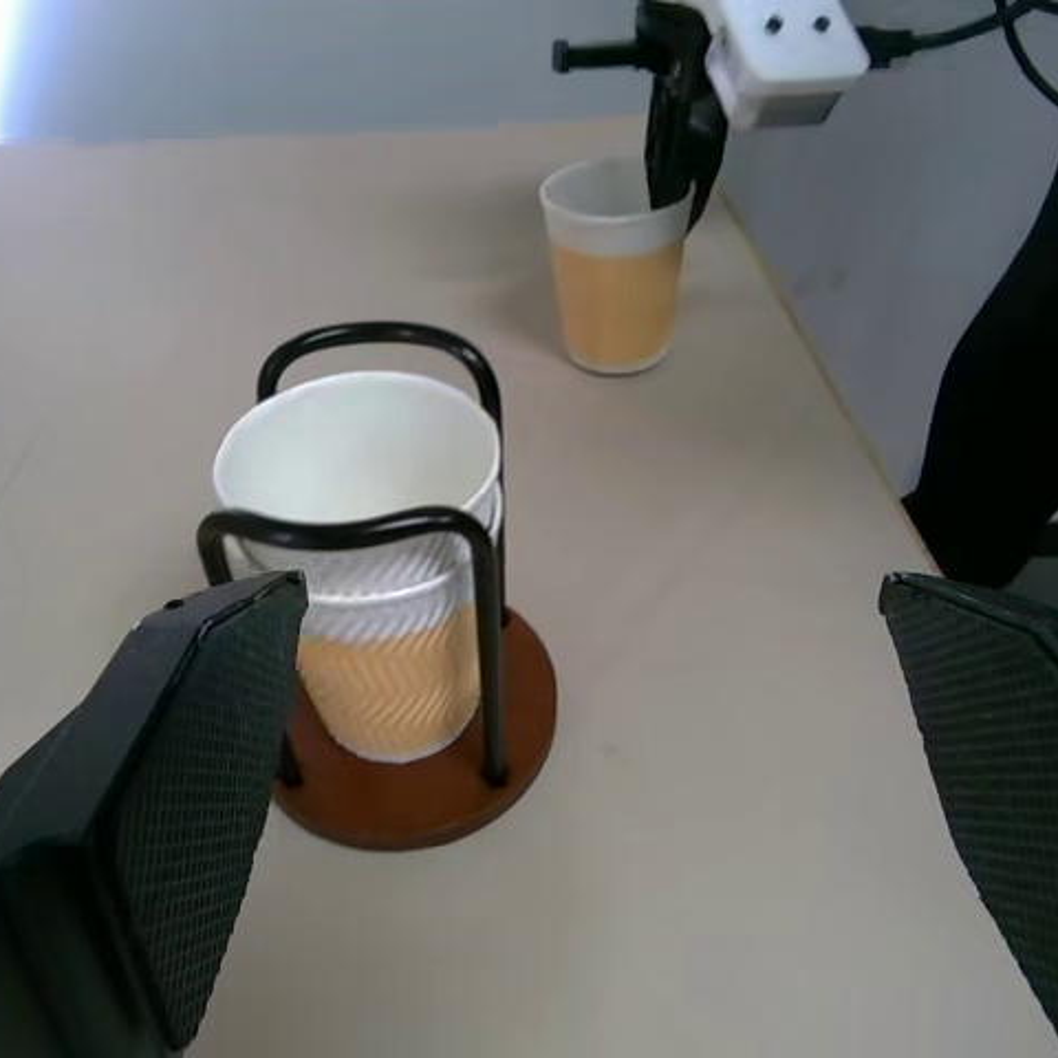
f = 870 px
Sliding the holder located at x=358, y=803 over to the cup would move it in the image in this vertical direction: up.
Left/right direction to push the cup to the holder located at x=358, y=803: left.
